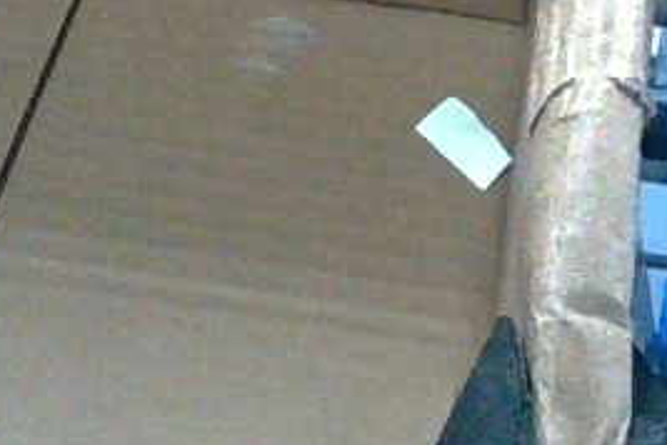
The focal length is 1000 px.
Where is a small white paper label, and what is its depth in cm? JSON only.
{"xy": [463, 141], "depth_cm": 30.2}
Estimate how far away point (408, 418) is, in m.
0.26
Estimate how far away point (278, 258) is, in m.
0.28
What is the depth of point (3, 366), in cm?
26.7
